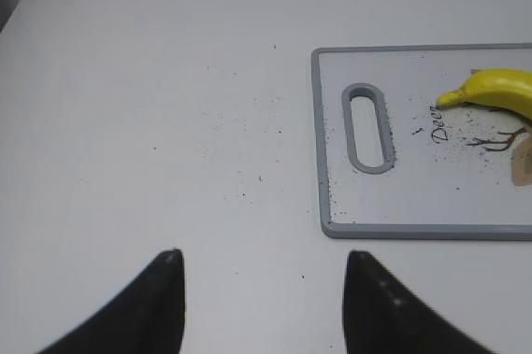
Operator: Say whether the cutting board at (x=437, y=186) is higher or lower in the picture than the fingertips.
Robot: Higher.
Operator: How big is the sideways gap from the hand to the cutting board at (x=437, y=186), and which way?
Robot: 5.8 inches to the right.
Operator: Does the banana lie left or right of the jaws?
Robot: Right.
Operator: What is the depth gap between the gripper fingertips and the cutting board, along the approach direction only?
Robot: 10.0 inches.
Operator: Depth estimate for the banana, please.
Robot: 16.0 inches.
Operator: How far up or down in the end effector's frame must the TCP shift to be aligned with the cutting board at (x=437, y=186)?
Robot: 3.2 inches down.
